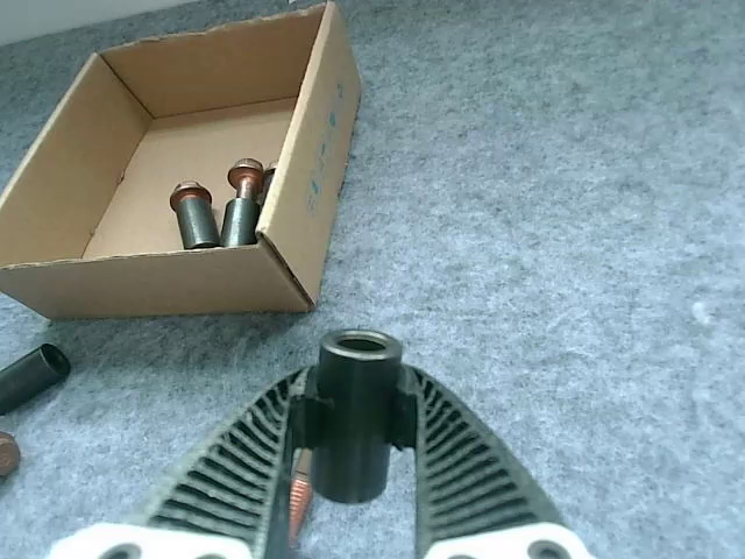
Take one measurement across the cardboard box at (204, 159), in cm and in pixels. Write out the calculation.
Actual size ~ 16.2 cm
Edge pixels: (19, 166), (349, 155)
Size in pixels = sqrt((349 - 19)**2 + (166 - 155)**2) = 330 px
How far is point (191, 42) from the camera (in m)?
0.295
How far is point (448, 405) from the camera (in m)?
0.105
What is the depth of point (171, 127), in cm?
33.4
